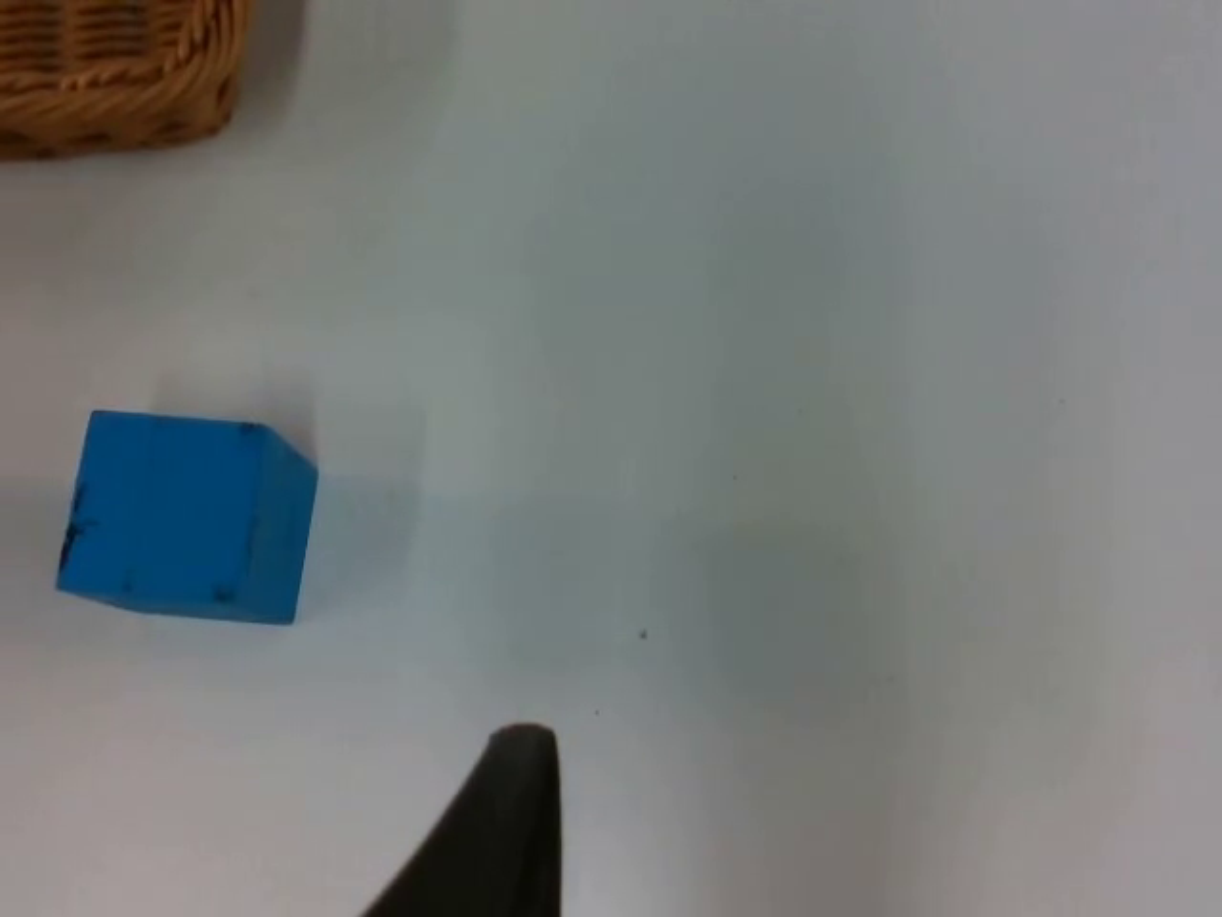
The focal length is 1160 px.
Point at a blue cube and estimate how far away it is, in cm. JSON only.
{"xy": [182, 518], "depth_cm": 30.8}
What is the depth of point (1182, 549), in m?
0.35
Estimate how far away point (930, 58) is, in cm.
38.7
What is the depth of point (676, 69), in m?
0.39
